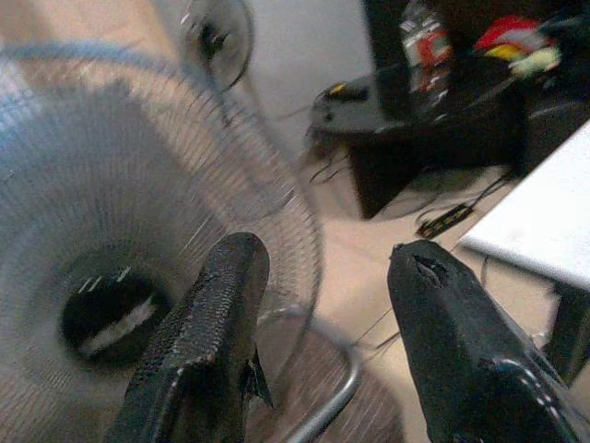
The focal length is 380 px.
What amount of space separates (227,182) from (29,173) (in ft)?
0.550

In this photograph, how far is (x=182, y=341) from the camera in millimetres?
61

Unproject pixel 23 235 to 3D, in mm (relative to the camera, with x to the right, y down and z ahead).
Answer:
(-224, 13, 307)

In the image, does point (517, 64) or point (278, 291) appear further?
point (517, 64)

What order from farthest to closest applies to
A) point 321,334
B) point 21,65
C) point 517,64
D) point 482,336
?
1. point 517,64
2. point 321,334
3. point 21,65
4. point 482,336

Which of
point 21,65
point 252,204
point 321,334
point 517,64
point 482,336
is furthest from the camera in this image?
point 517,64

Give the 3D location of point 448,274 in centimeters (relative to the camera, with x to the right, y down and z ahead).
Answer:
(3.1, 1.1, 7.7)

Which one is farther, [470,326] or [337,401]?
[337,401]

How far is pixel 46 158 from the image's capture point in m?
0.309

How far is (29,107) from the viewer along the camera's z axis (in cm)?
30.1

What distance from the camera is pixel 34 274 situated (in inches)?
12.21

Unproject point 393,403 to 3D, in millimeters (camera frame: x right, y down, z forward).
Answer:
(141, 270, 552)

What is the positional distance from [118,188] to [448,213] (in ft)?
3.723

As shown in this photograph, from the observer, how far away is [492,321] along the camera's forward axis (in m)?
0.064

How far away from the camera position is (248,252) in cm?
8.6

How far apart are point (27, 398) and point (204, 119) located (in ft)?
0.888

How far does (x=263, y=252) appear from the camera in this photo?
0.314ft

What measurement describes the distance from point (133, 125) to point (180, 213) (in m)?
0.090

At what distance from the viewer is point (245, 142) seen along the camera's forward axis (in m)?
0.384

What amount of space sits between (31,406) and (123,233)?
5.81 inches

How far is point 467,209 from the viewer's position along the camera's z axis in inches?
48.96

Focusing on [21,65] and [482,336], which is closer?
[482,336]

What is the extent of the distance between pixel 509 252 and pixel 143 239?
0.320m
